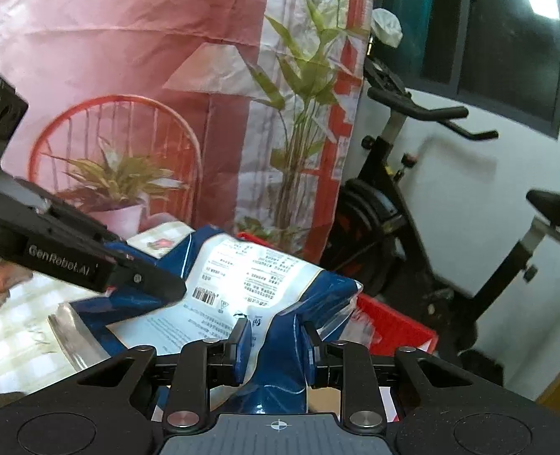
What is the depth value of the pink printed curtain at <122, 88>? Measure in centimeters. 53.0cm
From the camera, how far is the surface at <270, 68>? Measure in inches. 28.3in
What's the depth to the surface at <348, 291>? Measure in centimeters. 16.0cm
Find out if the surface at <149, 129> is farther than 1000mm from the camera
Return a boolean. false
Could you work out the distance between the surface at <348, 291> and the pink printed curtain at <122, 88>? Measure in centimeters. 60.5cm
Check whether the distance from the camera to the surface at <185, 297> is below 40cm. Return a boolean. true
